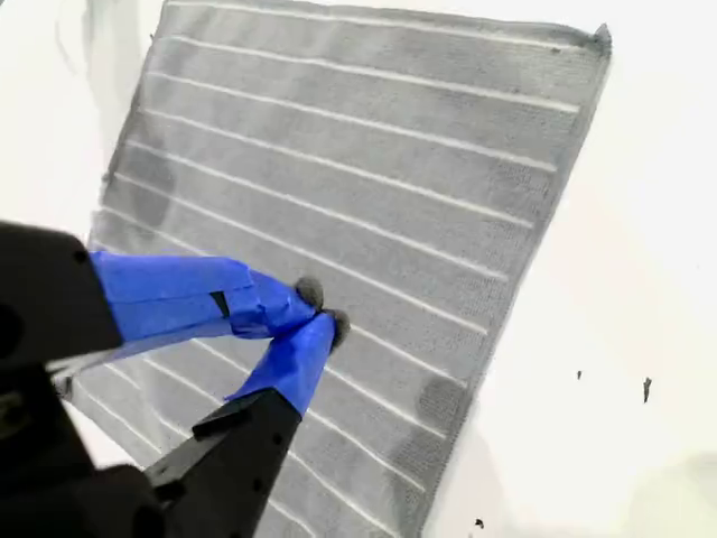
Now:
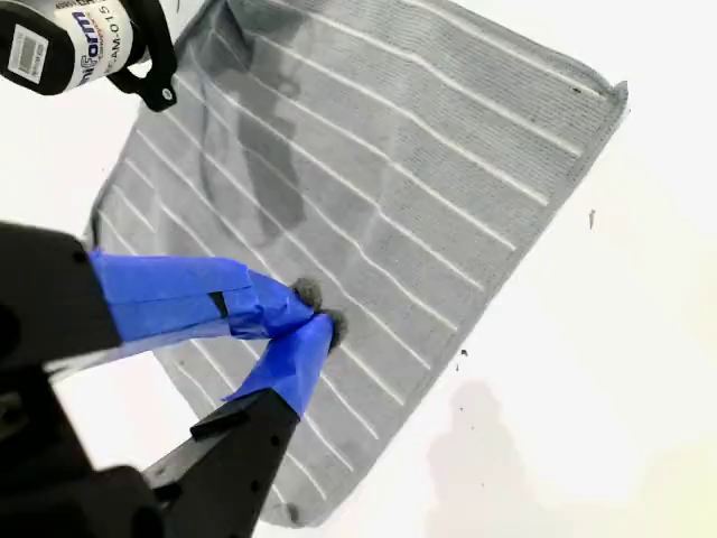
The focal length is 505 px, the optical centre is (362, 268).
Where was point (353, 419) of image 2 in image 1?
out of view
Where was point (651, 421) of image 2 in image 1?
out of view
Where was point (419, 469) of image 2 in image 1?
out of view
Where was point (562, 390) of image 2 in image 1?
out of view
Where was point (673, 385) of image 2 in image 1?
out of view
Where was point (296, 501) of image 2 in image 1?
out of view
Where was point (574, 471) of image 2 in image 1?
out of view
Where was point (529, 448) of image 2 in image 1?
out of view
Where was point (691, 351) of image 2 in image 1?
out of view
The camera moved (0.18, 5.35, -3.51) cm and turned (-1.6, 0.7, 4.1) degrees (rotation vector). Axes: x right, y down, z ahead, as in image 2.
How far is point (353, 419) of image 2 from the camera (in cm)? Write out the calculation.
In image 1: out of view, so can't triangulate
Depth by eye ≈ 27.9 cm
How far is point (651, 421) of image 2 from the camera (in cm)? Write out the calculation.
In image 1: out of view, so can't triangulate
Depth by eye ≈ 21.3 cm
